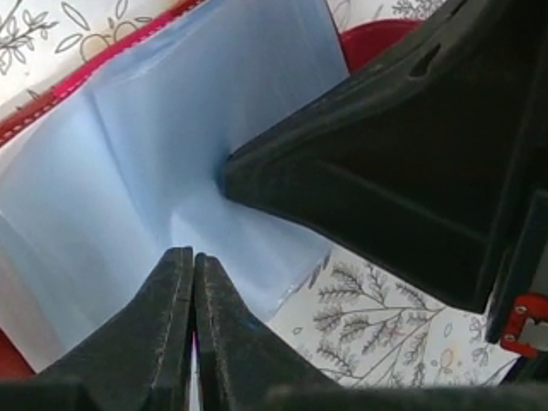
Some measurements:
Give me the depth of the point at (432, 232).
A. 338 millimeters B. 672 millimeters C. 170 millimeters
C
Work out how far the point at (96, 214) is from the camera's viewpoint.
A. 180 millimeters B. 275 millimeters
A
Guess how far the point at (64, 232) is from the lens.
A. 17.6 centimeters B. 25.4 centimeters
A
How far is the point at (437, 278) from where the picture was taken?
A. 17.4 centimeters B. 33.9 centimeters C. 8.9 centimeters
A
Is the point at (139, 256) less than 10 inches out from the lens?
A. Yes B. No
A
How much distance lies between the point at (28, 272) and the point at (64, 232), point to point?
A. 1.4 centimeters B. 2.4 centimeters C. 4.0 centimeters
A
